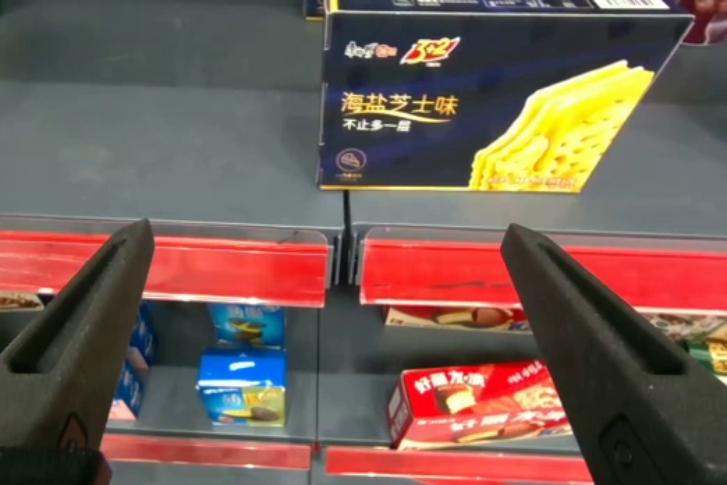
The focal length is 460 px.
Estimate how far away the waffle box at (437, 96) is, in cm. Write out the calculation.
Physical span: about 15.5 cm
Edges: (323, 96), (642, 96)
Span in the image = 642 - 323 = 319 px
Depth = focal length * physical span / span in the image = 460 * 15.5 / 319 = 22.4 cm
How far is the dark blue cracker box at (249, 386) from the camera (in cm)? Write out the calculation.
Physical span: about 9.7 cm
Edges: (197, 385), (286, 388)
Span in the image = sqrt((286 - 197)^2 + (388 - 385)^2) = 89 px
Depth = focal length * physical span / span in the image = 460 * 9.7 / 89 = 50.1 cm
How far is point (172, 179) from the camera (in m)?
0.284
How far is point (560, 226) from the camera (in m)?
0.254
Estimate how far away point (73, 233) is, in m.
0.265
